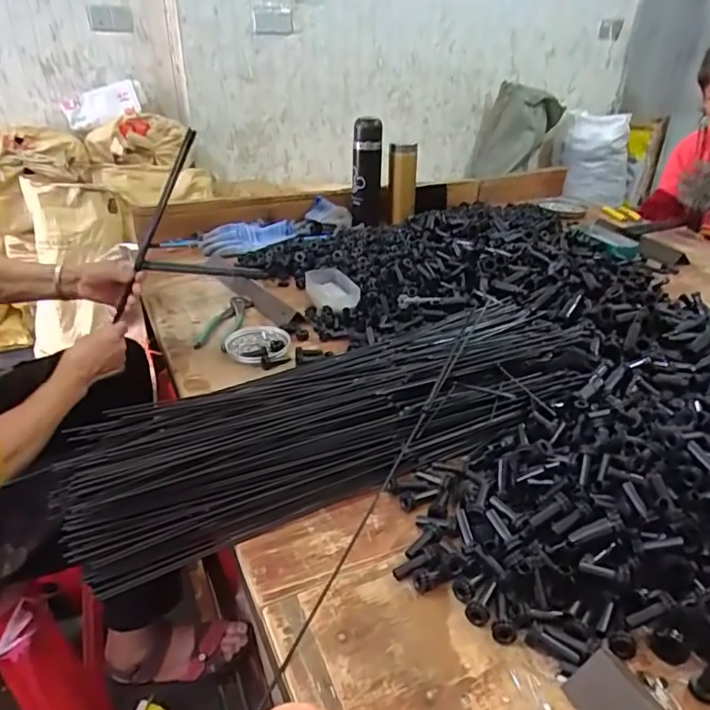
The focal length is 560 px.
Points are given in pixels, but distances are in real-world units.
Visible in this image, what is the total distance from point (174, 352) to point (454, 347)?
381mm

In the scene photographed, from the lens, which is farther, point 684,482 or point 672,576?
point 684,482

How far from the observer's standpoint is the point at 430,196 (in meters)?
1.31

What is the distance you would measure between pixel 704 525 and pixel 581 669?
16.9cm

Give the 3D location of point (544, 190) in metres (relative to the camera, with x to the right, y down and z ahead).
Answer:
(0.506, -0.439, 1.477)

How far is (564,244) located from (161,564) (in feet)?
2.96

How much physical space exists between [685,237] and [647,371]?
25.34 inches

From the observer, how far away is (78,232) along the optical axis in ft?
5.95

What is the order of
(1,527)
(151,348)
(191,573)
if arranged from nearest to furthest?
(1,527) → (151,348) → (191,573)

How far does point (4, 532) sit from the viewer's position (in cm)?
70.5

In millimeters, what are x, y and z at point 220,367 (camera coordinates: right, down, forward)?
(-181, 16, 750)

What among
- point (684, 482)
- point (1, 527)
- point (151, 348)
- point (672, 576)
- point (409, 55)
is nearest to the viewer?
point (672, 576)

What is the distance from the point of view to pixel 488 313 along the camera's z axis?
2.590 feet

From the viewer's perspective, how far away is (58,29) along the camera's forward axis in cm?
217.3

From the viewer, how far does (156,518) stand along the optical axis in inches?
19.06

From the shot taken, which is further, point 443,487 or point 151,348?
point 151,348

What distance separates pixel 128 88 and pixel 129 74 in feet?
0.42

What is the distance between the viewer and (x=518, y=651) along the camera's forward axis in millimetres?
405

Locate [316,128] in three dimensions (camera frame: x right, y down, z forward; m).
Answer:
(-0.183, -1.082, 2.661)

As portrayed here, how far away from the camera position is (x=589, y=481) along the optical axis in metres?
0.50

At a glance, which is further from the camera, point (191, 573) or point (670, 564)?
point (191, 573)

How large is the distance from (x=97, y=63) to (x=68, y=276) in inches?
71.18

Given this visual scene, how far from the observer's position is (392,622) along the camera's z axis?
427mm
